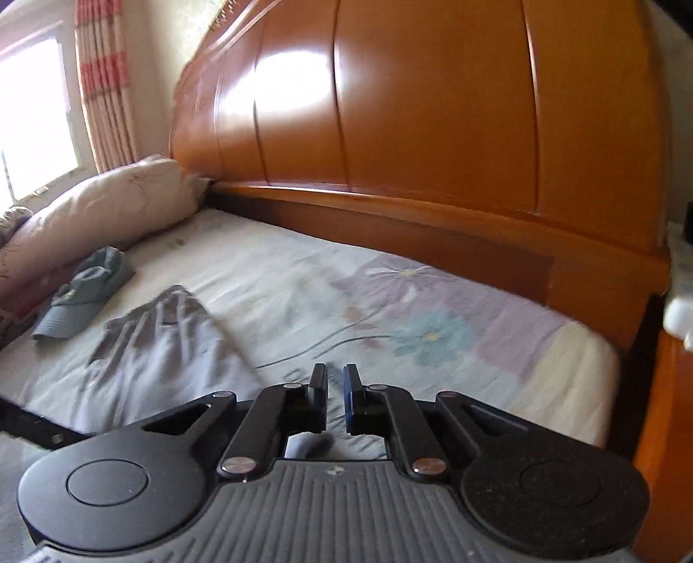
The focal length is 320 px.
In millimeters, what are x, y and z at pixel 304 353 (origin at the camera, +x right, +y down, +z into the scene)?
(-26, 42, 249)

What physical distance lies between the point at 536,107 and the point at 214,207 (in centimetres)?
87.7

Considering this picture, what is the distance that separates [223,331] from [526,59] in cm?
34.3

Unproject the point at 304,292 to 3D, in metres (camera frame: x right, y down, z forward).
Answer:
(-0.034, -0.007, 0.333)

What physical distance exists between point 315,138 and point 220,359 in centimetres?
33.0

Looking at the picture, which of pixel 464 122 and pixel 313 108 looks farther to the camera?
pixel 313 108

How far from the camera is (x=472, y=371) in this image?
0.193m

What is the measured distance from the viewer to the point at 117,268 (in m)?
0.502

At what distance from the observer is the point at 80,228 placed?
59.9 cm

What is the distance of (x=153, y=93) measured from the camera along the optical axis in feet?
5.653

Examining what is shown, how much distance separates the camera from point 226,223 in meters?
0.668

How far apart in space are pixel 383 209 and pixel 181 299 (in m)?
0.242

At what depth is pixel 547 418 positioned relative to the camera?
146 millimetres

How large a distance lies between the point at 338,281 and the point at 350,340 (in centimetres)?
10.4

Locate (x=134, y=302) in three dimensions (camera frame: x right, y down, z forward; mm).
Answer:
(-314, 5, 429)

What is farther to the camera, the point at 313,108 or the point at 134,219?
the point at 134,219

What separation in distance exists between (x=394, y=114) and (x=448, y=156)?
79 millimetres

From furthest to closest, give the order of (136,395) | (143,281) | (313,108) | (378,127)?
(143,281)
(313,108)
(378,127)
(136,395)

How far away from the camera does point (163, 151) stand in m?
1.938

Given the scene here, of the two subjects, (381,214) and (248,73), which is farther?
(248,73)

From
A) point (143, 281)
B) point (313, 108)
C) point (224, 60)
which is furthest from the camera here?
point (224, 60)

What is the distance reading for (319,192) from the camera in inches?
16.77

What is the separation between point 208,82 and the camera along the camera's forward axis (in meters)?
0.745
